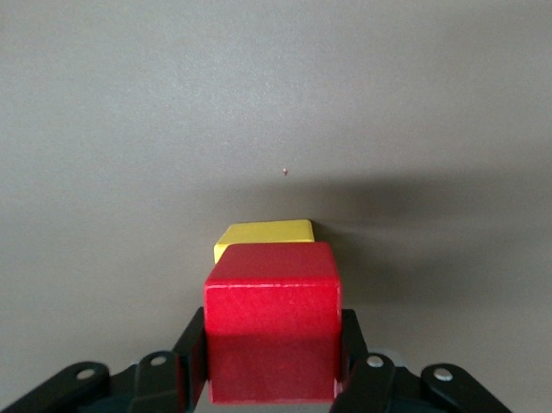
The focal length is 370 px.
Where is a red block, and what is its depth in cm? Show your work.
Pixel: (273, 303)
Edges: (206, 324), (340, 321)
Size in the image = √((340 − 206)² + (324 − 321)²) = 134 px
Physical size ≈ 4.9 cm
Distance from the camera = focal length × physical size ÷ size in the image = 370 × 4.9 ÷ 134 = 13.5 cm
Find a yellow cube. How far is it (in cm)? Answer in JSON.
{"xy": [297, 231], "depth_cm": 20.5}
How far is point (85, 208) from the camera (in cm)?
22.6
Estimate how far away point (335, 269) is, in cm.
14.6
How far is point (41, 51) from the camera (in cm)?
21.3
